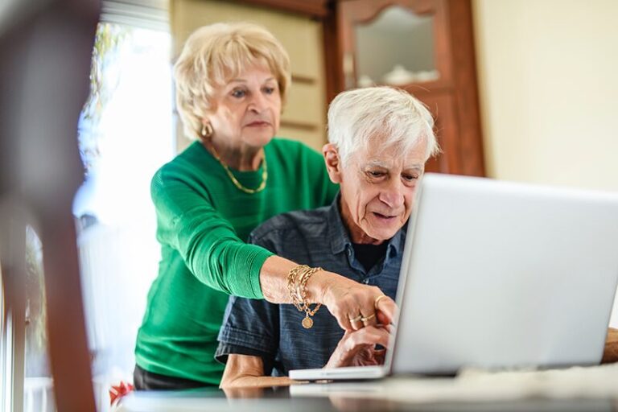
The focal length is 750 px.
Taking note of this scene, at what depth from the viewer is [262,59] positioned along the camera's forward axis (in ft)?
4.99

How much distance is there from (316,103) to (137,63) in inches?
27.6

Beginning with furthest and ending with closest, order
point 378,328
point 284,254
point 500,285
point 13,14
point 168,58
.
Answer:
point 168,58
point 284,254
point 378,328
point 500,285
point 13,14

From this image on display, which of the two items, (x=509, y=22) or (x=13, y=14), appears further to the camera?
(x=509, y=22)

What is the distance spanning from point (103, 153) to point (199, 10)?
25.1 inches

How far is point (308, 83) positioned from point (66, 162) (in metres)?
2.42

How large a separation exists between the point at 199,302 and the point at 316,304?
0.88 feet

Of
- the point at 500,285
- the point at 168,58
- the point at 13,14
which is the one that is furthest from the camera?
the point at 168,58

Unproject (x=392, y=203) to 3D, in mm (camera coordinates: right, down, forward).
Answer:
(148, -5, 1337)

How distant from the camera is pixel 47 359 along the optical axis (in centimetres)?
61

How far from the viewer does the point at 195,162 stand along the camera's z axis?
1.49 metres

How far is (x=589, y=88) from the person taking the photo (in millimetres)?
2885

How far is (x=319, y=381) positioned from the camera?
1043mm

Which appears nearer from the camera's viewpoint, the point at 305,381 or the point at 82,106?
the point at 82,106

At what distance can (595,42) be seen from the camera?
9.50 ft

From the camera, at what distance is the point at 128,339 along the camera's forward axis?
2557 mm

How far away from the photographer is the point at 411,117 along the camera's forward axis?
4.39ft

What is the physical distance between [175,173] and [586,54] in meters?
2.04

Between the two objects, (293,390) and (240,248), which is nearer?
(293,390)

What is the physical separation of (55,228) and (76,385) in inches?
5.0

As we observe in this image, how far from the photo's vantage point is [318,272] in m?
1.13

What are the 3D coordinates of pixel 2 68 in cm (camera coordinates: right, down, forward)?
(-23, -10, 57)

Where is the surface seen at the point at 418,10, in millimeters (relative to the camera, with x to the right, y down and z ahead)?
(453, -804, 3094)
